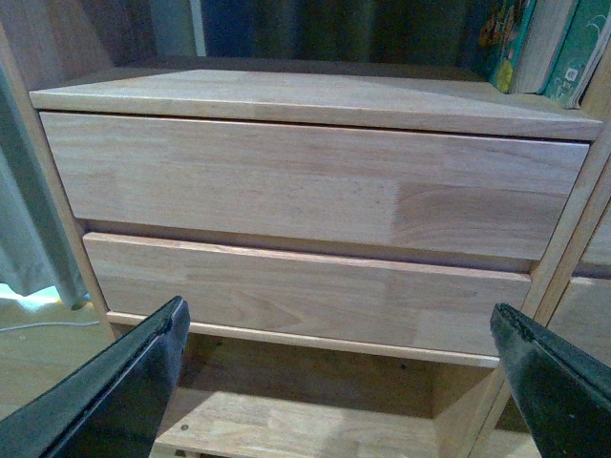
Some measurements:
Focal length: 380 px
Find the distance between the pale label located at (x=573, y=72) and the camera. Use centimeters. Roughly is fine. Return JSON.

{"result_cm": 37}

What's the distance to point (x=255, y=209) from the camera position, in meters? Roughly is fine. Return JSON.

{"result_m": 0.43}

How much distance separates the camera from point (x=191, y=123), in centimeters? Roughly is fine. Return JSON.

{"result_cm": 38}

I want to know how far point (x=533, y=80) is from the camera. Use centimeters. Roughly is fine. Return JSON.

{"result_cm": 41}

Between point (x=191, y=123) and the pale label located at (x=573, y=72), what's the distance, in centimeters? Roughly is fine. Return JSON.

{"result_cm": 38}

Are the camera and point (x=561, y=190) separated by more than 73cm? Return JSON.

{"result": false}

